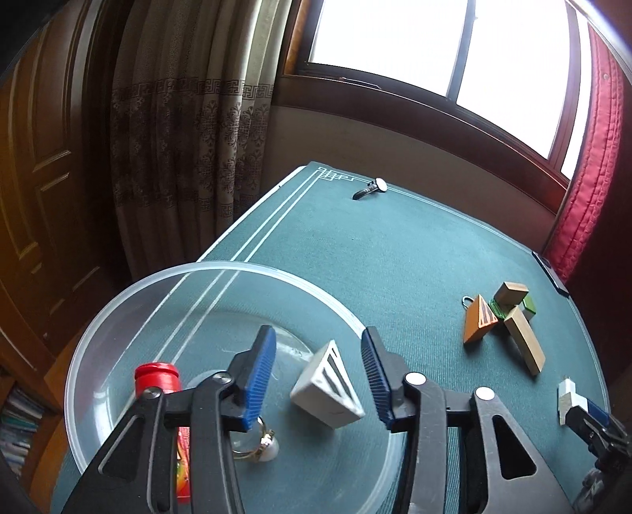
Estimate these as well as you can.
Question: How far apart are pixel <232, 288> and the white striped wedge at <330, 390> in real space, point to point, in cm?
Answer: 13.5 centimeters

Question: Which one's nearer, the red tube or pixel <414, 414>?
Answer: pixel <414, 414>

